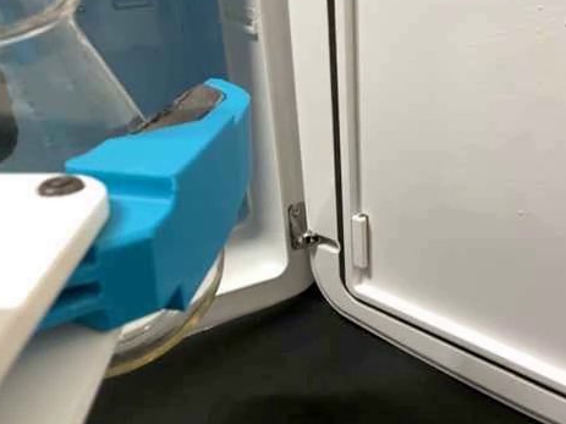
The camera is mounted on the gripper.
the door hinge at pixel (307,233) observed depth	34cm
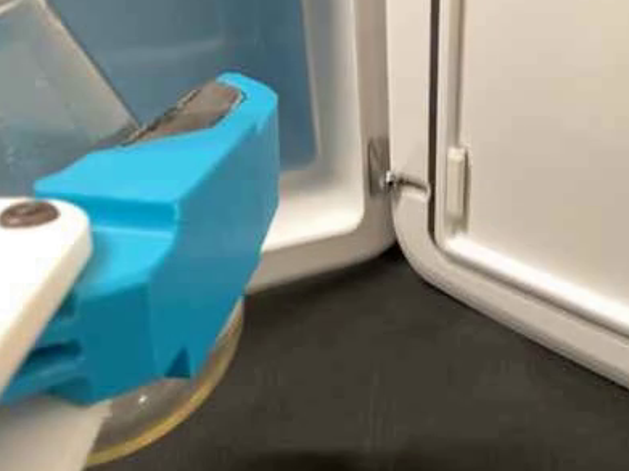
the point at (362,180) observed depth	37cm
